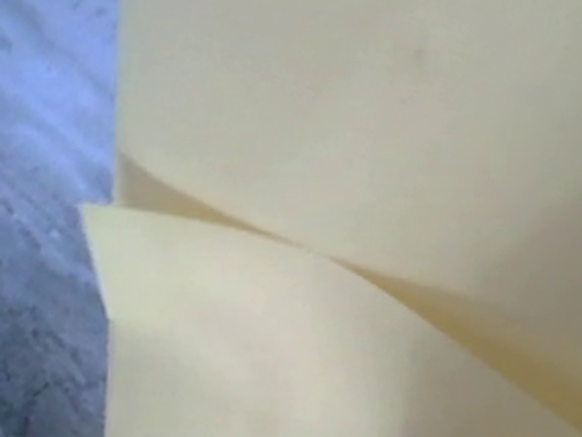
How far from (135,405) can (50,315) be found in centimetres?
2.0

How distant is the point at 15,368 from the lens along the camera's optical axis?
134 millimetres

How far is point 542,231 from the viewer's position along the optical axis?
0.234 ft

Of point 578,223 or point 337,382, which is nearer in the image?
point 578,223

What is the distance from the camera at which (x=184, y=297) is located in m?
0.102

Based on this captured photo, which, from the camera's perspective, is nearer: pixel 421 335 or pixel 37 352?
pixel 421 335

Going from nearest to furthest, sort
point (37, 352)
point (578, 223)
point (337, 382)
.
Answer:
point (578, 223), point (337, 382), point (37, 352)

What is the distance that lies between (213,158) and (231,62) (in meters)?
0.012

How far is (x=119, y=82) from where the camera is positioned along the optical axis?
0.332ft

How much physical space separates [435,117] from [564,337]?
24 mm

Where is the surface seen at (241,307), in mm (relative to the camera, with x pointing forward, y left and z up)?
(96, 6, -11)

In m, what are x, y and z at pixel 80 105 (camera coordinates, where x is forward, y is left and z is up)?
(0.107, 0.027, 0.014)

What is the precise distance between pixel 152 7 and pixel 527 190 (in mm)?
49

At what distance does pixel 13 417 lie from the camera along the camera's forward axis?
139 mm

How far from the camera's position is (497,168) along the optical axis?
0.239 ft

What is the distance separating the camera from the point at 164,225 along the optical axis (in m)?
0.102

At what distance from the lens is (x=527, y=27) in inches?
2.68

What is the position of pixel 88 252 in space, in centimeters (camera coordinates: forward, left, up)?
(11.4, 2.8, -0.5)

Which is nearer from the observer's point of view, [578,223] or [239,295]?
[578,223]

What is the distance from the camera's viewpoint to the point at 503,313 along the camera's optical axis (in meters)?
0.076

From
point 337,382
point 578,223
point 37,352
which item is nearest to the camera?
point 578,223

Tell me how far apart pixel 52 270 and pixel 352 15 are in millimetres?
65

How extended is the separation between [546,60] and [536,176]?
10mm
